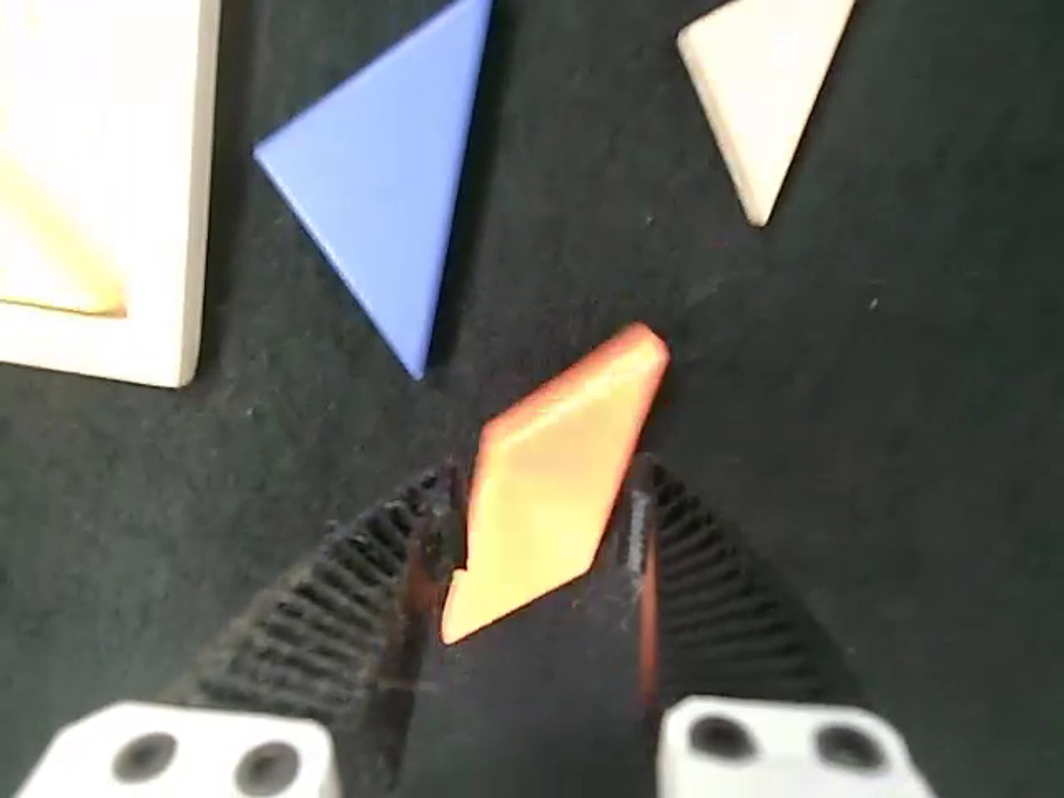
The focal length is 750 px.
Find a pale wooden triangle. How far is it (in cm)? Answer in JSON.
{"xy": [758, 57], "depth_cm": 12.7}
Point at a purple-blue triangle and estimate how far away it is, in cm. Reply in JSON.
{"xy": [368, 165], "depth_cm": 12.9}
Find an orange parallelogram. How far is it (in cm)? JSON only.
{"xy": [556, 453], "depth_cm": 13.6}
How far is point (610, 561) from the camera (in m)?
0.159
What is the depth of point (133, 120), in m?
0.130
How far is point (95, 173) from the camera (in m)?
0.133
